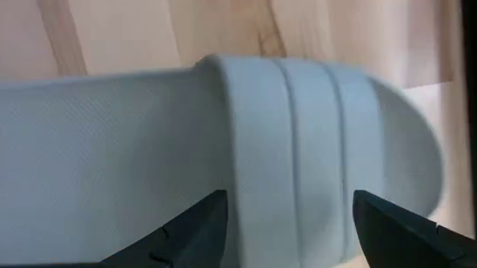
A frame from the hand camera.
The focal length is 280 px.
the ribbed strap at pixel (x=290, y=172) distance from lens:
10.8 centimetres
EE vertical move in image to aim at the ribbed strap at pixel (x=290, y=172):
up
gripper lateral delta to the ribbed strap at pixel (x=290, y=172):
left: 0.3 centimetres
